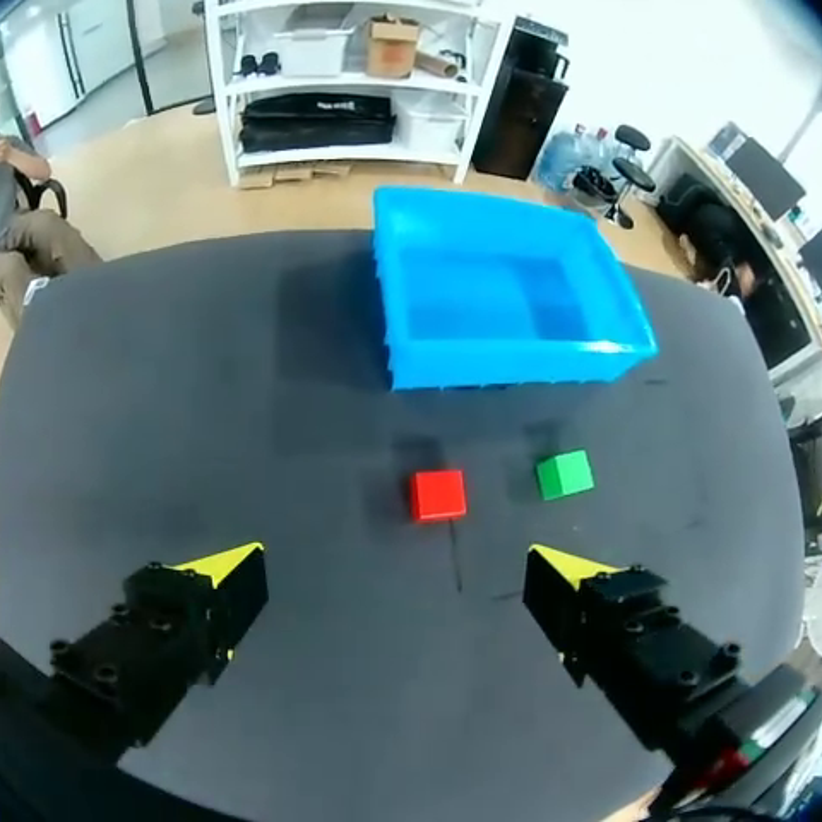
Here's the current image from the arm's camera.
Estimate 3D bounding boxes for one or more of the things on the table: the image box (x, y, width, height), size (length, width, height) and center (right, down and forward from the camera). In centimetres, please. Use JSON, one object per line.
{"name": "green cube", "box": [536, 450, 58, 52], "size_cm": [3.2, 3.0, 2.9], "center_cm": [11.6, 4.9, 25.4]}
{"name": "blue plastic bin", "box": [373, 187, 285, 203], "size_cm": [23.2, 17.2, 7.2], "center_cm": [8.5, -10.6, 28.8]}

